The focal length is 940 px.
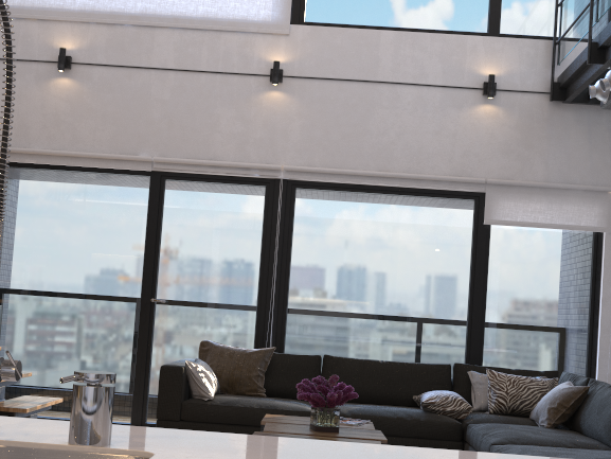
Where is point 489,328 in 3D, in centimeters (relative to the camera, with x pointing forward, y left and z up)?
(745, -147, -78)

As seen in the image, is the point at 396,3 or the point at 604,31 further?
the point at 396,3

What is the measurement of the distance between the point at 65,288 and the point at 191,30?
2321 mm

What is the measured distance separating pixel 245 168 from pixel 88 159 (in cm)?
126

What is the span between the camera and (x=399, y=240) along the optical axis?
7532 mm

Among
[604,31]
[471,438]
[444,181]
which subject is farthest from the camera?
[444,181]

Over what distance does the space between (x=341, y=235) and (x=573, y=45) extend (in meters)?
2.27

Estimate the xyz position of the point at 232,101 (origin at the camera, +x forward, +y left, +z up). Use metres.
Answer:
(7.59, 0.59, 1.03)

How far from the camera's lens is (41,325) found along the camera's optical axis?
753 cm

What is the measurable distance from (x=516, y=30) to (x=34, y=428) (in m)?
6.53

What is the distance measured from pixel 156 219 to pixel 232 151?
32.6 inches

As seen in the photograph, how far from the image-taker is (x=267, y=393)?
6828mm

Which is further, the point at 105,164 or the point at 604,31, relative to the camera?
the point at 105,164

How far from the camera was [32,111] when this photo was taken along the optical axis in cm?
763

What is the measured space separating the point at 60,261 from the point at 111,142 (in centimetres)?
104

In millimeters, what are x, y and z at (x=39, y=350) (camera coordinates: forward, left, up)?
(7517, 2137, -971)

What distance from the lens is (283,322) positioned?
24.5 feet

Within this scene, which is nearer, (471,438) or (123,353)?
(471,438)

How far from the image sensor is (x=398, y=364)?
6915 millimetres

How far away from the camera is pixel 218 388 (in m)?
6.48

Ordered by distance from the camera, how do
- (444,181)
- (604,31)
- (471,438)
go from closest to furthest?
(471,438) → (604,31) → (444,181)

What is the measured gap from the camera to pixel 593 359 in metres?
7.37

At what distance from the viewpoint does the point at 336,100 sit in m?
7.57
